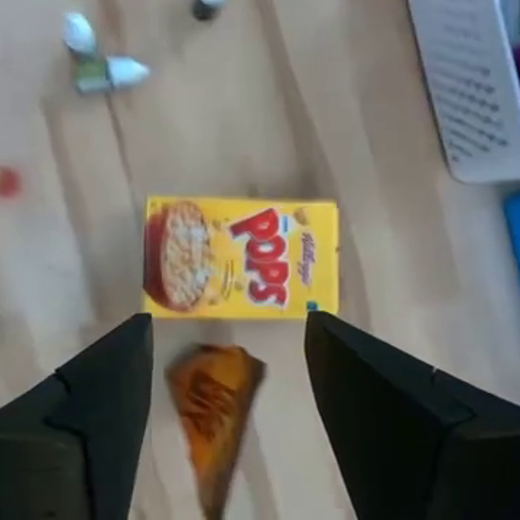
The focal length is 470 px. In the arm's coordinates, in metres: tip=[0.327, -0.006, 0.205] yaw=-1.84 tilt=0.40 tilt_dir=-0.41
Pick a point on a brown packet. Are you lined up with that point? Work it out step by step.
Brown packet: pixel (210, 397)
Where the gripper would land: (195, 298)
Gap right in the picture ≈ 0.006 m
Gap up in the picture ≈ -0.052 m
Picture right, in the arm's axes = (cos(yaw), sin(yaw)) = (cos(-1.84), sin(-1.84)) = (-0.266, -0.964)
Picture up, in the arm's axes = (-sin(yaw), cos(yaw)) = (0.964, -0.266)
Move = gap right × picture right + gap up × picture up = 0.006 × (-0.266, -0.964) + (-0.052) × (0.964, -0.266) = (-0.052, 0.008) m
Target = tip + move = (0.327, -0.006) + (-0.052, 0.008) = (0.275, 0.002) m
Distance to move = √((-0.052)² + 0.008²) = 0.053 m
Lined up (within 0.02 m)? 0.053 ≥ 0.02, so no
